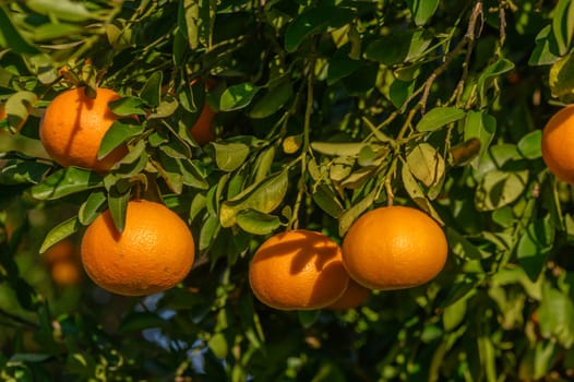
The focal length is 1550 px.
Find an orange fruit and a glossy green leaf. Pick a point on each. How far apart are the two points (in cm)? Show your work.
Orange fruit: at (139, 250), depth ≈ 96.3 cm
Glossy green leaf: at (66, 183), depth ≈ 99.7 cm
Gap across the image ≈ 6.5 cm
Depth gap = 99.7 - 96.3 = 3.4 cm
Distance = √(gap across the image² + depth gap²) = √(6.5² + 3.4²) = 7.3 cm
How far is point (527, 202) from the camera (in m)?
1.187
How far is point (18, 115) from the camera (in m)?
0.955
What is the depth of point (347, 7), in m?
1.038
